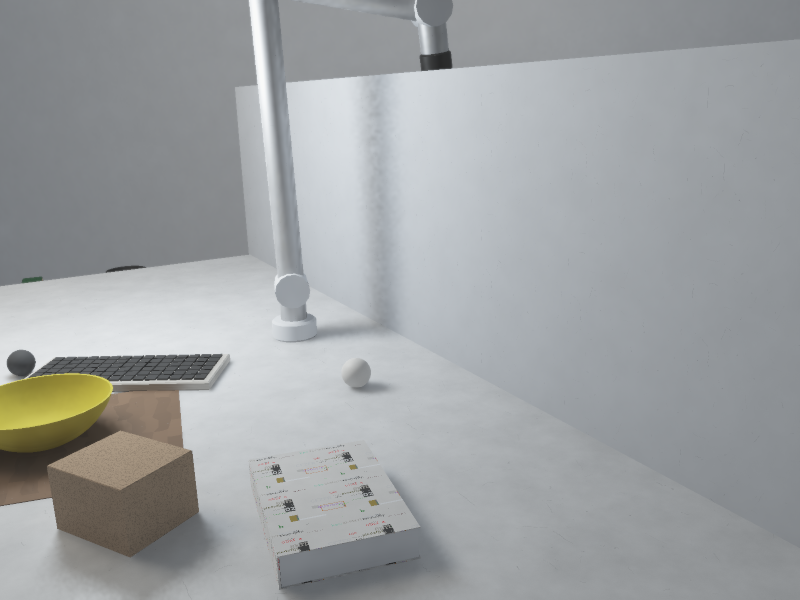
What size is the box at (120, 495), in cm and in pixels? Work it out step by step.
Real span: about 15.2 cm
Opposite edges: (57, 526), (193, 461)
Apparent span = sqrt((193 - 57)^2 + (526 - 461)^2) = 151 px
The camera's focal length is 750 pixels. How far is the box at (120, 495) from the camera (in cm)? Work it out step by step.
Distance = focal length * real span / apparent span = 750 * 15.2 / 151 = 75.5 cm
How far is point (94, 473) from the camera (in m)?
0.737
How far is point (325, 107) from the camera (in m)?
1.516
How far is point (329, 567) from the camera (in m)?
0.682
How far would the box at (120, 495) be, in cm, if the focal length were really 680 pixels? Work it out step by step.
Distance = focal length * real span / apparent span = 680 * 15.2 / 151 = 68.5 cm
